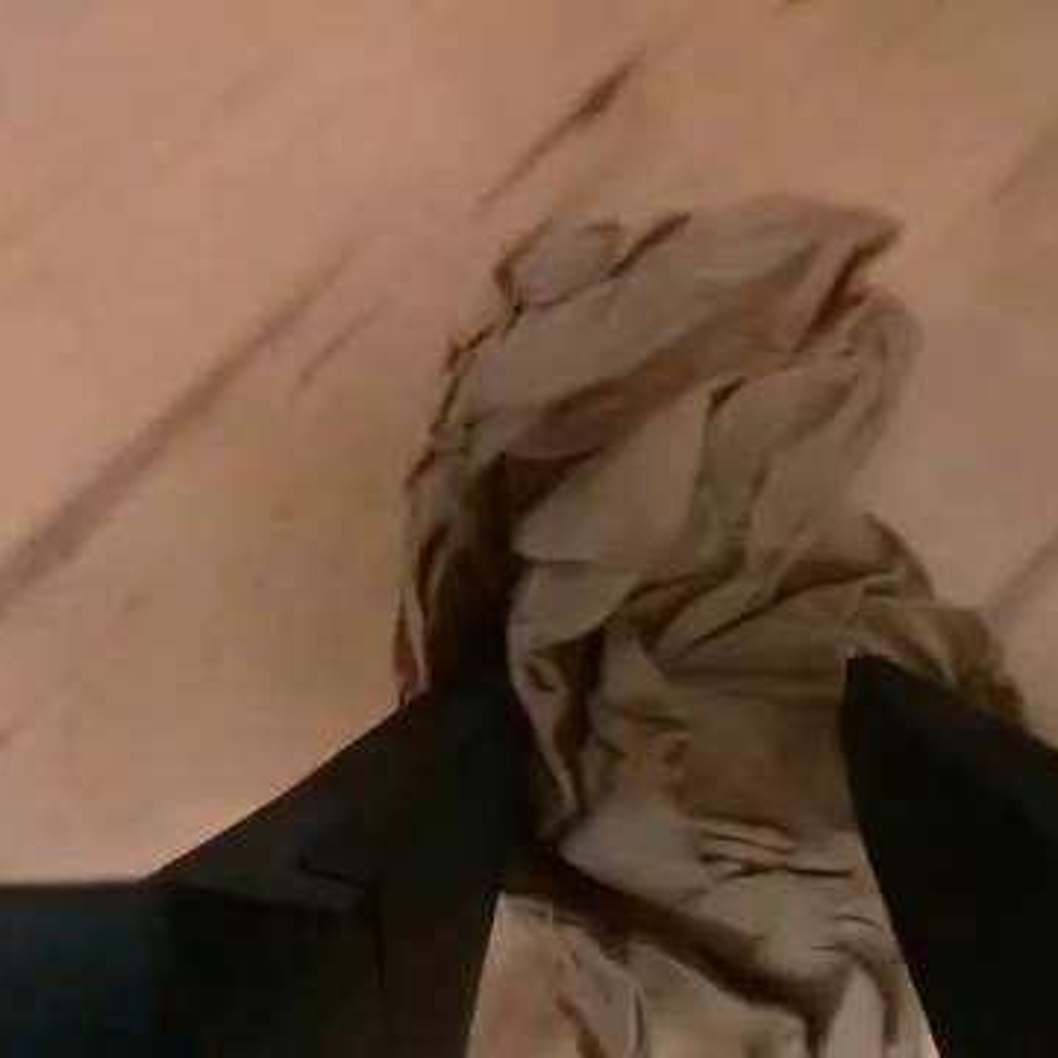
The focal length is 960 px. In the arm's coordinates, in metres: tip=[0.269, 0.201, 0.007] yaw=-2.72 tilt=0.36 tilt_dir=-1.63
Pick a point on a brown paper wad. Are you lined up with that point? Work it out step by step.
Brown paper wad: at (659, 589)
Going straight down, the gripper lands at: (692, 702)
Gap right in the image ≈ -0.004 m
Gap up in the image ≈ 0.014 m
Image right, in the arm's axes = (cos(yaw), sin(yaw)) = (cos(-2.72), sin(-2.72)) = (-0.912, -0.409)
Image up, in the arm's axes = (-sin(yaw), cos(yaw)) = (0.409, -0.912)
Move = gap right × image right + gap up × image up = -0.004 × (-0.912, -0.409) + 0.014 × (0.409, -0.912) = (0.009, -0.011) m
New position = tip + move = (0.269, 0.201) + (0.009, -0.011) = (0.278, 0.190) m
Length of the move = √(0.009² + (-0.011)²) = 0.014 m
Lined up (within 0.02 m)? 0.014 < 0.02, so yes
